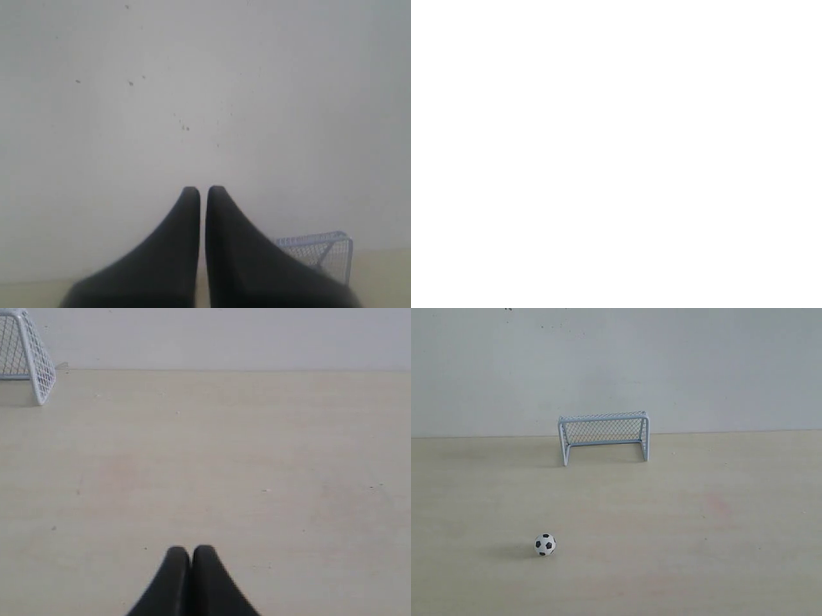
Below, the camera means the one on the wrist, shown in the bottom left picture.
[request] What's the camera depth reading for point <223, 537>?
a. 0.679 meters b. 0.370 meters c. 1.245 meters
[reply] b.
[request] Which one is closer to the lens, point <8, 338> or point <306, 450>, in this image?
a. point <306, 450> b. point <8, 338>
[reply] a.
[request] From the camera, how far is point <46, 451>?
a. 3.255 meters b. 0.478 meters c. 1.718 meters d. 0.906 meters
[reply] b.
[request] Tell me the distance from the camera to point <357, 501>.
a. 0.212 meters b. 0.796 meters c. 0.411 meters
[reply] c.
[request] Guess how far point <376, 501> is from the lens.
a. 0.242 meters b. 0.413 meters c. 0.142 meters d. 0.702 meters
[reply] b.
[request] What is the distance between the camera and point <187, 486>?
a. 0.203 meters b. 0.428 meters c. 0.295 meters
[reply] b.
